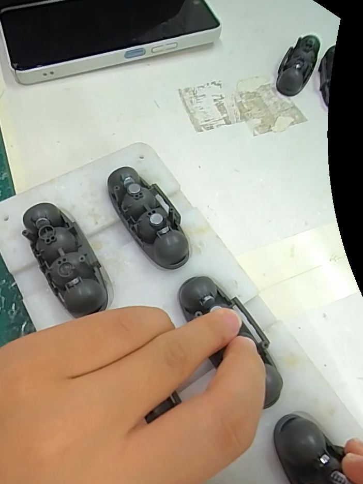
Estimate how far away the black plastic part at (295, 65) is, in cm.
24.5
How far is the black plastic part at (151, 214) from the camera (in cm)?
16.0
